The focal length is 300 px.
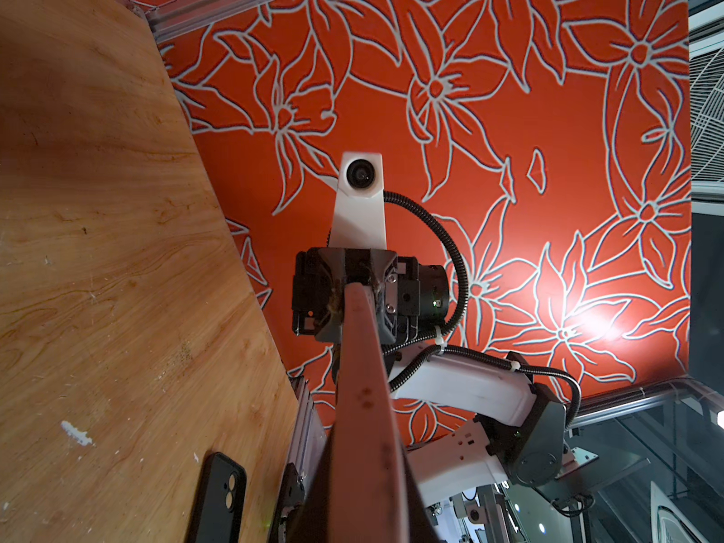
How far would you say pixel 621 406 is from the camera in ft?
2.543

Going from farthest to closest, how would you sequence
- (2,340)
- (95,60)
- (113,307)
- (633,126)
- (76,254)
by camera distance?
1. (633,126)
2. (95,60)
3. (113,307)
4. (76,254)
5. (2,340)

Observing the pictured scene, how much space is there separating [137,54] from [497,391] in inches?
25.07

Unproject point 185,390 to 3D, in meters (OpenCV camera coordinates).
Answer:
(-0.203, 0.126, 0.350)

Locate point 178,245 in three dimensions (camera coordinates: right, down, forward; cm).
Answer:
(-24.6, -3.4, 40.2)

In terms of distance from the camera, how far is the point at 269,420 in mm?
525

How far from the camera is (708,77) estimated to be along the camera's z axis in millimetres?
1480

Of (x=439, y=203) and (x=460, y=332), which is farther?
(x=460, y=332)

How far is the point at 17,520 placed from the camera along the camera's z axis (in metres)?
0.187

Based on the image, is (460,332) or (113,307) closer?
(113,307)

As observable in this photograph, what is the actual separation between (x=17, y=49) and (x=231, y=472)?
457 mm

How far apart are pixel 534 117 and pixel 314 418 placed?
30.88 inches

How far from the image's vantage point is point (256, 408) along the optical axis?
49.3cm

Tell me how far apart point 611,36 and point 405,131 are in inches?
16.21

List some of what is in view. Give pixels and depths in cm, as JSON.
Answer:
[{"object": "phone", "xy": [216, 503], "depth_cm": 34.5}]

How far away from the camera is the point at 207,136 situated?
1.952 ft

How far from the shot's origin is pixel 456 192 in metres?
0.640

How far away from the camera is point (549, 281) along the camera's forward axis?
703 millimetres
